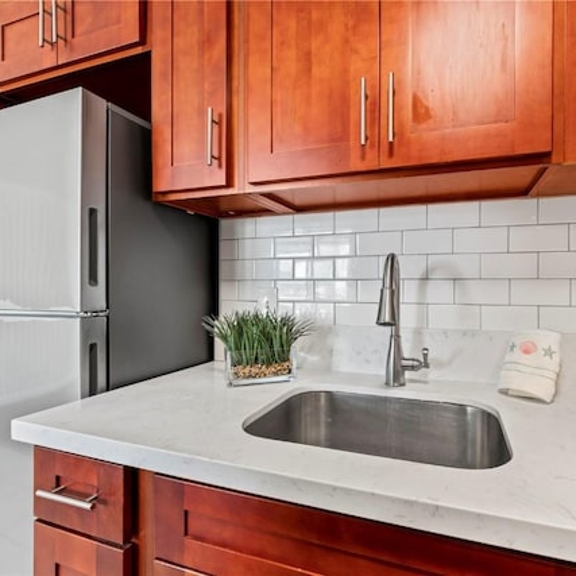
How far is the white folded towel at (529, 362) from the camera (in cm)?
98.7
